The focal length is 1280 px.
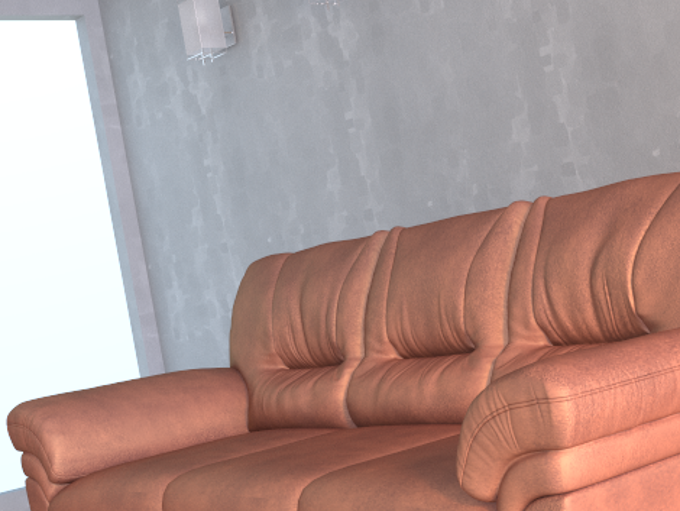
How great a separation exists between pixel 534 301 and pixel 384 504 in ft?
2.60

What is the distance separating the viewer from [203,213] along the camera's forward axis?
19.7 feet

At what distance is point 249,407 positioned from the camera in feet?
12.6

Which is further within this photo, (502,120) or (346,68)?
(346,68)

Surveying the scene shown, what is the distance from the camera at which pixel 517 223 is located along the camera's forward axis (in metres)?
3.19

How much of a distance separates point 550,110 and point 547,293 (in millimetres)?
1431

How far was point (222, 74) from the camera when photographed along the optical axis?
573 cm

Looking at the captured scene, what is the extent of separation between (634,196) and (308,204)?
260 centimetres

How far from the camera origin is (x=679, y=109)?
12.7 feet

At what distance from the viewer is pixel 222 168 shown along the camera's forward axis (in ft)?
19.1

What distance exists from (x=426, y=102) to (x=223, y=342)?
1807mm

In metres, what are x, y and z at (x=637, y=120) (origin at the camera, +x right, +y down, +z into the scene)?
(0.93, -0.42, 4.01)

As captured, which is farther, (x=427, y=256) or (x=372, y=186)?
(x=372, y=186)

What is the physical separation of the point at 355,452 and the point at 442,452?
0.31 m

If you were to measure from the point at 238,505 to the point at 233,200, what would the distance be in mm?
3101

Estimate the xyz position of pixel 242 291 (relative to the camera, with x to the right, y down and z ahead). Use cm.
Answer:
(-31, 12, 407)

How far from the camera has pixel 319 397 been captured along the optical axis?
11.6ft

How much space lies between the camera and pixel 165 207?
246 inches

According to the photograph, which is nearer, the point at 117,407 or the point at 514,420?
the point at 514,420

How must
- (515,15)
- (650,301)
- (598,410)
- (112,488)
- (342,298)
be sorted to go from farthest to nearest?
(515,15) → (342,298) → (112,488) → (650,301) → (598,410)

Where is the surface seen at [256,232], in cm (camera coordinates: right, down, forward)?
(-36, -10, 568)

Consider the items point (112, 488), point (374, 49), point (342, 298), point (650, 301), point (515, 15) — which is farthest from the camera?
point (374, 49)

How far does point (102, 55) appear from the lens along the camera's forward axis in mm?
6463
